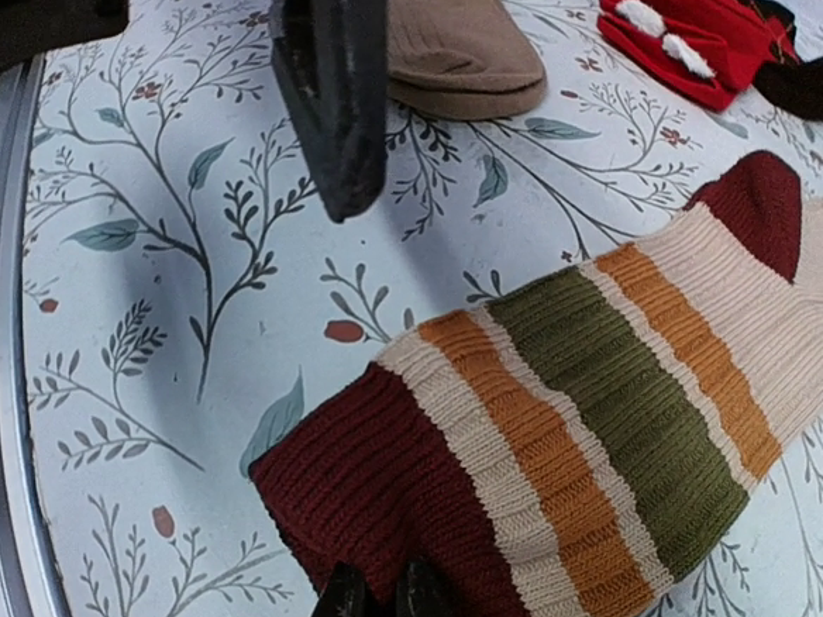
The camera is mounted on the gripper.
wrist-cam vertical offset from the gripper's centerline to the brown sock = 4.5 inches up
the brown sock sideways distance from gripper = 1.4 inches right
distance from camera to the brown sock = 6.9 inches
